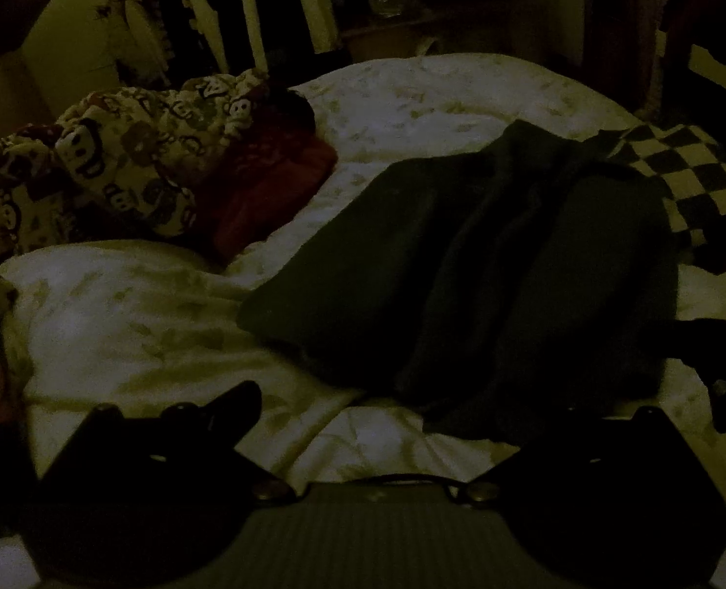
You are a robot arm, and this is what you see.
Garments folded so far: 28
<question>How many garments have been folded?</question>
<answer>28 garments</answer>
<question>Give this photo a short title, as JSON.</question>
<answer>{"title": "Fabrics Strewn on a Dim Bed"}</answer>
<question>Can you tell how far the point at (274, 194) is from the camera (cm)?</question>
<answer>58.1 centimetres</answer>
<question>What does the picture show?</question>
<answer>A dimly lit bed with a pale cover and several pieces of fabric lying on it, seen from behind a dark gripper.</answer>
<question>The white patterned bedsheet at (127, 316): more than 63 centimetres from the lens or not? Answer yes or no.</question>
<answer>no</answer>
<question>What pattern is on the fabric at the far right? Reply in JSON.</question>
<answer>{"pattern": "checkered"}</answer>
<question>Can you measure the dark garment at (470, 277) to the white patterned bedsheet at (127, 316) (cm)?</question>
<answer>28.6 centimetres</answer>
